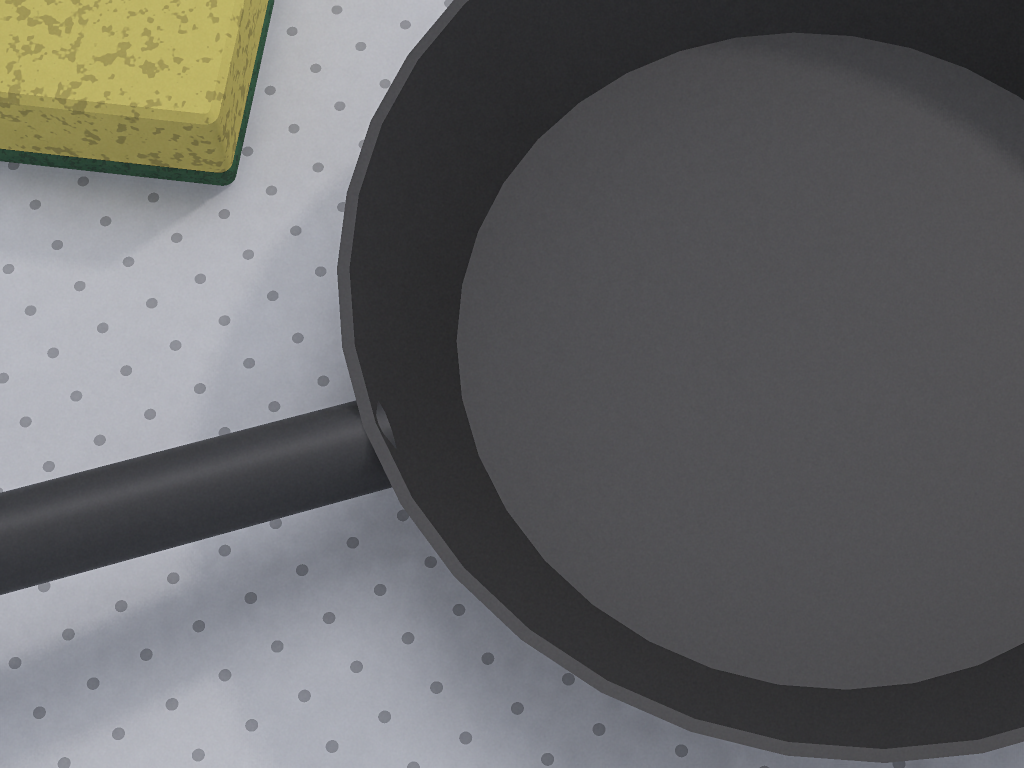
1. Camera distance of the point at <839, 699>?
45.1 centimetres
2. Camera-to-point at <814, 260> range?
50.7 centimetres
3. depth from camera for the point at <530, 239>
51.1 centimetres
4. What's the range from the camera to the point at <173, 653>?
47.0 centimetres
